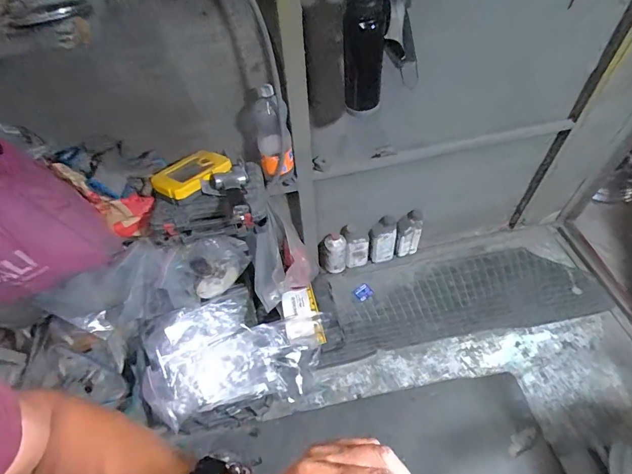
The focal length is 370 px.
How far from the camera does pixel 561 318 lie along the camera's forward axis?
1.319 metres

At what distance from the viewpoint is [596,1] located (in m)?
0.888

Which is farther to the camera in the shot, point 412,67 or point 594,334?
point 594,334

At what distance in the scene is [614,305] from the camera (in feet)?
4.299

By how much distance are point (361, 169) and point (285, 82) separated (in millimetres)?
370

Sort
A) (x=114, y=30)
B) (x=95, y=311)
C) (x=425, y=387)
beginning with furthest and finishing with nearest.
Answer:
(x=425, y=387) → (x=95, y=311) → (x=114, y=30)

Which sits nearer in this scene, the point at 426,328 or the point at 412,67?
the point at 412,67

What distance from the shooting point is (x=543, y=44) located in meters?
0.956

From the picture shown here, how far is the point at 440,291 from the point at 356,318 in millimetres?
333

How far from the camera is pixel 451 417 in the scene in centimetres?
118.7

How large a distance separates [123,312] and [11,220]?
0.416 meters

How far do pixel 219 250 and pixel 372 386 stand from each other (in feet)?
2.290

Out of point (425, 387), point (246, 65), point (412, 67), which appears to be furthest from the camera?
point (425, 387)

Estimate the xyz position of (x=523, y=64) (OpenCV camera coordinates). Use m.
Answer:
(0.552, -0.458, 0.988)

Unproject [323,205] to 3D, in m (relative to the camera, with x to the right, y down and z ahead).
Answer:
(0.025, -0.105, 1.251)

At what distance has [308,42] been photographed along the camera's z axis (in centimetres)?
81.1

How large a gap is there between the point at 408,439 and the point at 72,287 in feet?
3.588

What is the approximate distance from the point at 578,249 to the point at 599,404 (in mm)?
585

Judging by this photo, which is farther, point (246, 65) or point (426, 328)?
point (426, 328)

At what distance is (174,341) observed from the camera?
1098 mm

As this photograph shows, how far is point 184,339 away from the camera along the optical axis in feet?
3.625

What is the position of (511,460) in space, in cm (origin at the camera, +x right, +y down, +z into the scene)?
(57.4, 65.6, 108.8)

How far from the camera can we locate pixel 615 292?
1.358 metres
